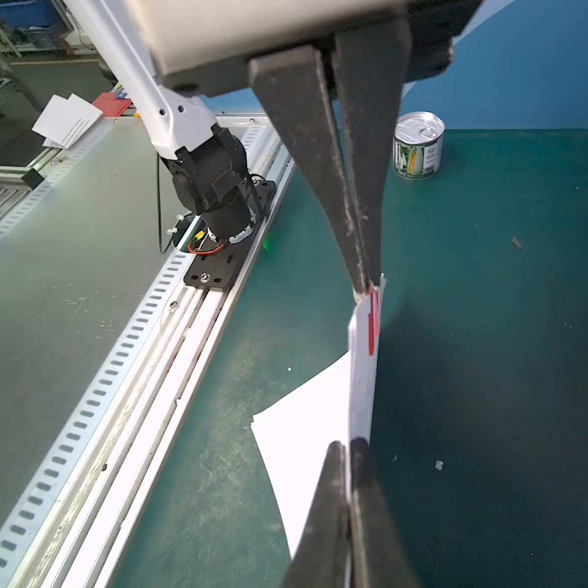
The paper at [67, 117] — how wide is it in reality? 131 millimeters
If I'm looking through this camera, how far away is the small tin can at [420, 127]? 511 millimeters
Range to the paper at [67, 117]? 767 millimeters
